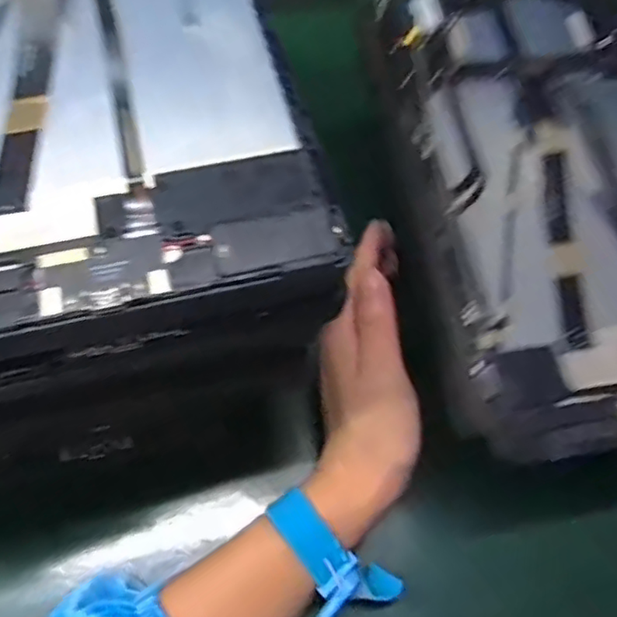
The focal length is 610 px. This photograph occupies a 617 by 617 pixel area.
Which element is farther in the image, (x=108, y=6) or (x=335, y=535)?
(x=335, y=535)

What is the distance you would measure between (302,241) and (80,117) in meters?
0.092

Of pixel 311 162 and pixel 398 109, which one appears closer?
pixel 311 162

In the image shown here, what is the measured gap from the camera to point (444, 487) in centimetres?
38.9

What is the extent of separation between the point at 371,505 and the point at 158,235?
0.182 meters

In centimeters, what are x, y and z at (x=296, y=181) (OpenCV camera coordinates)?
(-0.4, -4.1, 19.5)

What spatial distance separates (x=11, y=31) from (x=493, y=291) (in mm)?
226

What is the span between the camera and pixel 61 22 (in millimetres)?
218

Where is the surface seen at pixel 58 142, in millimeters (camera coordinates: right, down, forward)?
(-85, -56, 198)

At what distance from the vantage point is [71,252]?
18.0 cm

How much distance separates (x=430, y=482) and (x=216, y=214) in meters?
0.263

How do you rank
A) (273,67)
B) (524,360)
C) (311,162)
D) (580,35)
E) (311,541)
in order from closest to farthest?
(311,162) < (273,67) < (524,360) < (311,541) < (580,35)

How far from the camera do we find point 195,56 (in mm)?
221

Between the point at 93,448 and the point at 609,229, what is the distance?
27.4 centimetres

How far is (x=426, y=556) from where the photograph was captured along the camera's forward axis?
388 millimetres

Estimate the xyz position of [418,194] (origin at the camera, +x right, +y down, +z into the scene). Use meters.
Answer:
(0.053, -0.056, 0.298)

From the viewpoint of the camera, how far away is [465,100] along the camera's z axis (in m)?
0.302

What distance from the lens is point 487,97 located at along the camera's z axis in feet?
0.997

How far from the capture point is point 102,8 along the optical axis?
22.5 cm

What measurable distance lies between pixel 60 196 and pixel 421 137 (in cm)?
17.9

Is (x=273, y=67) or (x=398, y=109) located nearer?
(x=273, y=67)

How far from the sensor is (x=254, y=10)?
231 mm

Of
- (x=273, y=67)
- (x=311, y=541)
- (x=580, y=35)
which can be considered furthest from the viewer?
(x=580, y=35)
